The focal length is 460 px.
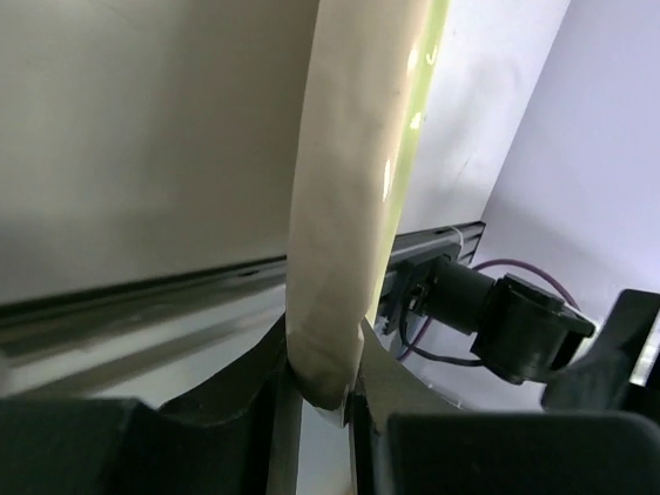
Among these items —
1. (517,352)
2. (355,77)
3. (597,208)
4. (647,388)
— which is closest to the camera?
(355,77)

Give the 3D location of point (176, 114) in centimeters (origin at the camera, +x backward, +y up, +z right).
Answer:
(-12.6, 3.6, -4.1)

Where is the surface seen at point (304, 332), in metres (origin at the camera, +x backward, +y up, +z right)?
(-0.099, -0.018, -0.005)

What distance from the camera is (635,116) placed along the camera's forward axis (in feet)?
1.993

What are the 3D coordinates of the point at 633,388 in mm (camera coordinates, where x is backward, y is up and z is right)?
(-228, -73, 157)

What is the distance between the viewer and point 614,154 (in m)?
0.623

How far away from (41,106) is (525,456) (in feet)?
0.351

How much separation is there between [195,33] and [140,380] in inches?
4.35

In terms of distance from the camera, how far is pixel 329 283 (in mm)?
95

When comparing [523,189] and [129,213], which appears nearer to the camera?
[129,213]

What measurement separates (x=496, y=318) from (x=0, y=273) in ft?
1.262

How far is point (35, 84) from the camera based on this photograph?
3.69 inches

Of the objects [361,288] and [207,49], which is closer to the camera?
[361,288]

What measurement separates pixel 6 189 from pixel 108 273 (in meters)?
0.037

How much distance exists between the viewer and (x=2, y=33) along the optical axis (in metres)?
0.086

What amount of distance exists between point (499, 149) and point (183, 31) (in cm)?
52.8

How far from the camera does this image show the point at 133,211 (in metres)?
0.126

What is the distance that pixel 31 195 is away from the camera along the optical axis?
0.101 meters

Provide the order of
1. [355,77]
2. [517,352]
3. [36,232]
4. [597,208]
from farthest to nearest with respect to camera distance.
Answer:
[597,208]
[517,352]
[36,232]
[355,77]

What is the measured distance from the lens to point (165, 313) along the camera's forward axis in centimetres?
15.4

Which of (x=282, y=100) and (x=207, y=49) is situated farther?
(x=282, y=100)

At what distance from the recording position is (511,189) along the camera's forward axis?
69.1 centimetres
